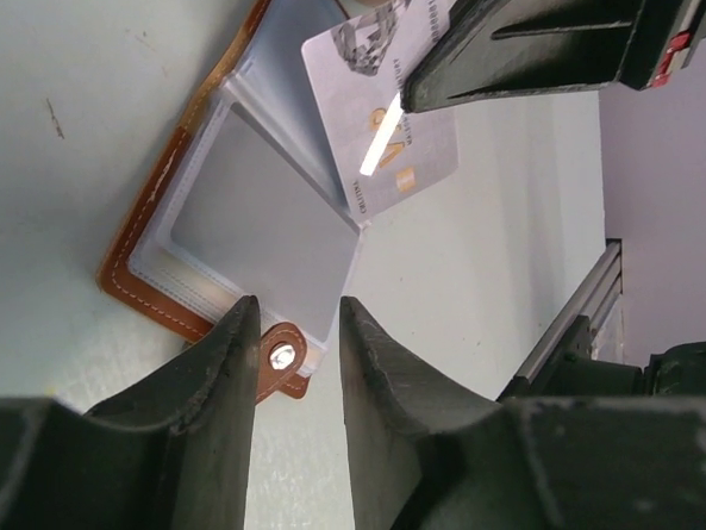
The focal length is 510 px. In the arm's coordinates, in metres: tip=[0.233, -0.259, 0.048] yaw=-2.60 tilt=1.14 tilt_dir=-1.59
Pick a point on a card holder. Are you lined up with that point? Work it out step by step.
Card holder: pixel (239, 226)
Going straight down, the gripper lands at: (206, 297)
Gap right in the image ≈ 0.007 m
Gap up in the image ≈ 0.025 m
Image right, in the arm's axes = (cos(yaw), sin(yaw)) = (cos(-2.60), sin(-2.60)) = (-0.857, -0.516)
Image up, in the arm's axes = (-sin(yaw), cos(yaw)) = (0.516, -0.857)
Move = gap right × image right + gap up × image up = 0.007 × (-0.857, -0.516) + 0.025 × (0.516, -0.857) = (0.007, -0.025) m
Goal = tip + move = (0.233, -0.259) + (0.007, -0.025) = (0.240, -0.284) m
Length of the move = √(0.007² + (-0.025)²) = 0.026 m
Lined up (within 0.02 m)? 0.026 ≥ 0.02, so no
